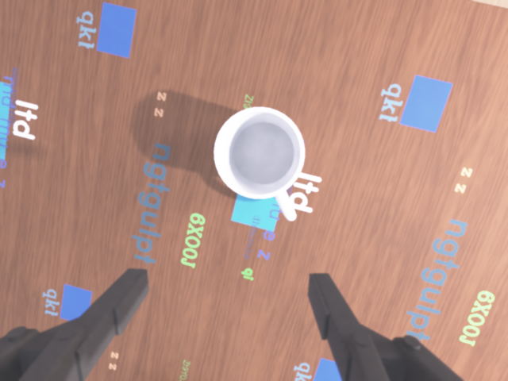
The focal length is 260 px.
Q1. How far vertically does the mug at 260,155 sit from the gripper's forward line, in the gripper's own frame?
(A) up 0.039 meters
(B) down 0.039 meters
A1. A

Q2. Is the gripper going to be short of pixel 48,142 even after moving 0.49 meters in the direction it points?
(A) No
(B) Yes
A2. A

Q3. If you want to line up with pixel 416,267, is it a left or a right move?
(A) right
(B) left
A3. A

Q4. Would the gripper have to move left or right to meet the mug at 260,155?
(A) left
(B) right
A4. B

Q5. Tell me the gap between the fingertips and pixel 420,207.
(A) 0.083 meters
(B) 0.153 meters
(C) 0.045 meters
(D) 0.282 meters
A5. D

Q6. The gripper needs to line up with pixel 48,142; what side-to-side move does that take?
(A) right 0.257 meters
(B) left 0.257 meters
A6. B

Q7. how far ahead of the gripper tips is the mug at 260,155 along its axis
(A) 0.391 meters
(B) 0.203 meters
(C) 0.106 meters
A7. B

